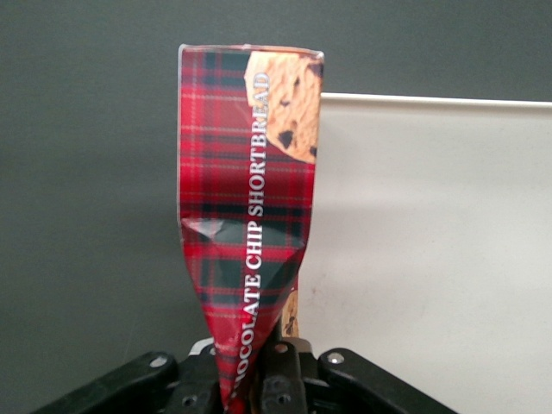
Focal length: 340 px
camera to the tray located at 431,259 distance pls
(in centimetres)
roughly 23.8 centimetres
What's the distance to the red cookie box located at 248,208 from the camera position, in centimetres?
roughly 9.8 centimetres
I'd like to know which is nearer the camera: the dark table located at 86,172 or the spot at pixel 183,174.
the spot at pixel 183,174
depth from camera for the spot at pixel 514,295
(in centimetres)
roughly 24.3 centimetres
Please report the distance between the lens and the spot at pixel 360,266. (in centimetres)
roughly 23.8 centimetres
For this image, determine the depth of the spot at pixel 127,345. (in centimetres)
roughly 24.9 centimetres
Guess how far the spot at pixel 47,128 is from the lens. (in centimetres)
roughly 22.4 centimetres
